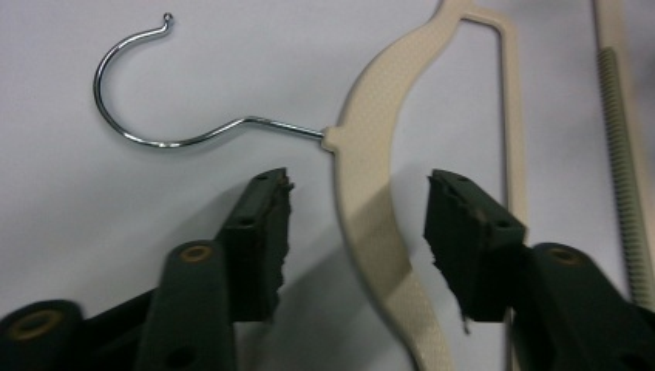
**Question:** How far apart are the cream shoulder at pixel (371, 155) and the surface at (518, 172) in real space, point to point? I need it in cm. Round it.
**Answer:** ~6 cm

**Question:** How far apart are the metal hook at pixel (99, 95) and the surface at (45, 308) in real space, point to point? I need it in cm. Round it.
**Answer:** ~8 cm

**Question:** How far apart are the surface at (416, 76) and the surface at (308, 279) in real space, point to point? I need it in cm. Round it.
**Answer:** ~9 cm

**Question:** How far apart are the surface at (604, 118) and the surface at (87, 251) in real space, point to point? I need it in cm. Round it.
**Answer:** ~21 cm

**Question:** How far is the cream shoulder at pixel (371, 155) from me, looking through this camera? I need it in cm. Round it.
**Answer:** ~12 cm

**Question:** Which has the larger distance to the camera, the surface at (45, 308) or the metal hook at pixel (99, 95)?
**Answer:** The metal hook at pixel (99, 95)

